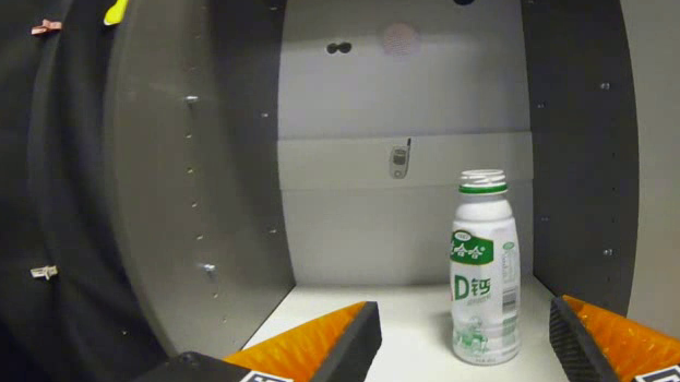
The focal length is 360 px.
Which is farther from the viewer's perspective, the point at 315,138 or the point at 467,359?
the point at 315,138

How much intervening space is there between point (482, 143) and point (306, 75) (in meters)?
0.273

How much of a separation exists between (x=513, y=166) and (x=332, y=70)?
299mm

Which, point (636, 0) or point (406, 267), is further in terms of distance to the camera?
point (406, 267)

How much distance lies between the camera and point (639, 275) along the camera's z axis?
0.562ft

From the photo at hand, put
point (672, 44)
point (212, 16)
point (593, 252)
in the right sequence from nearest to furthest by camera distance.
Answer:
point (672, 44)
point (593, 252)
point (212, 16)

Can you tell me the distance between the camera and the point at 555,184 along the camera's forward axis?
0.347 metres

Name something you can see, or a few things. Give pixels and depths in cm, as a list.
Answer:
- white bottle [485, 272]: 24.8 cm
- white shelf [408, 375]: 27.4 cm
- grey cabinet [202, 157]: 31.1 cm

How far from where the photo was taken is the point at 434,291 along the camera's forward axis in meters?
0.456

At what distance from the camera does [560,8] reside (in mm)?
266

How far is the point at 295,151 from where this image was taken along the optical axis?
1.598ft

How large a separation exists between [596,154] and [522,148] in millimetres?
192

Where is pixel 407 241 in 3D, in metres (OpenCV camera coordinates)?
(0.092, 0.082, 0.481)

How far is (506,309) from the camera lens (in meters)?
0.251

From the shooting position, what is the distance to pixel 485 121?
43.7cm

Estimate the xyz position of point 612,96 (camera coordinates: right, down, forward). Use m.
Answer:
(0.206, -0.079, 0.198)

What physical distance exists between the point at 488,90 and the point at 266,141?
1.034ft

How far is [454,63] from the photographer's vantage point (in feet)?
1.424
